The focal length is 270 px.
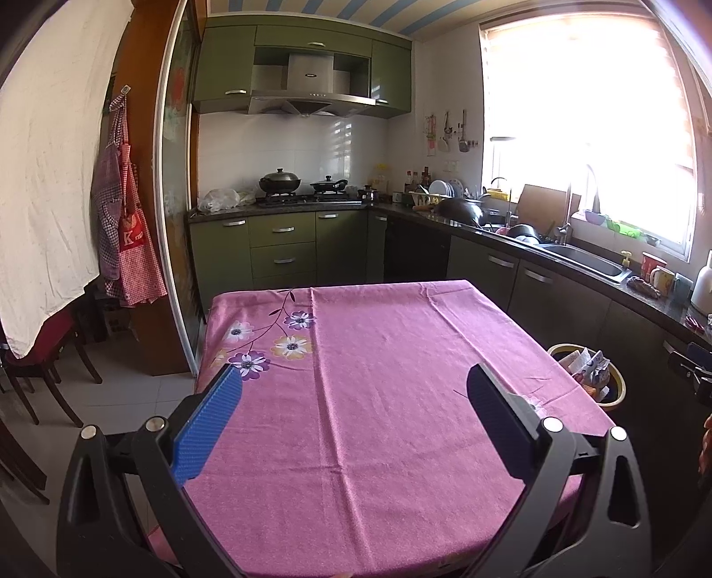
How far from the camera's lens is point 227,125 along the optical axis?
1729 millimetres

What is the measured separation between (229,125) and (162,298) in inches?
59.79

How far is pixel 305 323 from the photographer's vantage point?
509mm

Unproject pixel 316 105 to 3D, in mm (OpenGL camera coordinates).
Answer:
(-282, 1414, -1716)

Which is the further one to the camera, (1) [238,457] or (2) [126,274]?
(2) [126,274]

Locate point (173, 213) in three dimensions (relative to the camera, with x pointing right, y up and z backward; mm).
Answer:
(-972, 425, -1208)

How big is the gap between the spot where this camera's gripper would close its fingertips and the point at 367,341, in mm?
336

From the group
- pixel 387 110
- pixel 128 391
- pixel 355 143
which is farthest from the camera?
pixel 355 143

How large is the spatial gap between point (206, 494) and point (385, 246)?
1724mm

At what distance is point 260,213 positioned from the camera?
1.661 meters

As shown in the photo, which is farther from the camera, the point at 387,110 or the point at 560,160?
the point at 387,110

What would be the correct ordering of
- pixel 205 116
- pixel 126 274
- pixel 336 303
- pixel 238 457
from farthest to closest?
pixel 205 116, pixel 126 274, pixel 336 303, pixel 238 457

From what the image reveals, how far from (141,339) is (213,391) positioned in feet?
4.955

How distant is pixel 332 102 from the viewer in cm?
167.4

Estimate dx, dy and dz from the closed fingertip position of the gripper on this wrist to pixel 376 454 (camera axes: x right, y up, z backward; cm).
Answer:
(2.5, -14.1, -12.7)

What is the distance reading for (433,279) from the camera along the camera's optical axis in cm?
139.8

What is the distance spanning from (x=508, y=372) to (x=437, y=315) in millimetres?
207

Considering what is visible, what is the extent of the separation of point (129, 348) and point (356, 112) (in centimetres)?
251.8

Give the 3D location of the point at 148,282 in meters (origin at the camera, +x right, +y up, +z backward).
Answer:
(-0.948, 0.044, -1.009)

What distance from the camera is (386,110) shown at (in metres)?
1.963

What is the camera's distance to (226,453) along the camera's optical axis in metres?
0.240

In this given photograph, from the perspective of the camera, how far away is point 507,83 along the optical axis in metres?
1.171

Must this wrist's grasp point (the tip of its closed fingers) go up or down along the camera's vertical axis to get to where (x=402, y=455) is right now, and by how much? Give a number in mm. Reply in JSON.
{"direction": "down", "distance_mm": 143}

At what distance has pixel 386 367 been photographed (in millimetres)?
399

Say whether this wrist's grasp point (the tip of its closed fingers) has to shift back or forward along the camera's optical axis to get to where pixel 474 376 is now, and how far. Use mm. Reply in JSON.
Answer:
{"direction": "back", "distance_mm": 29}

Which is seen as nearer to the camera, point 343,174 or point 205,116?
point 205,116

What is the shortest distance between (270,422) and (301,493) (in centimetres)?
10.4
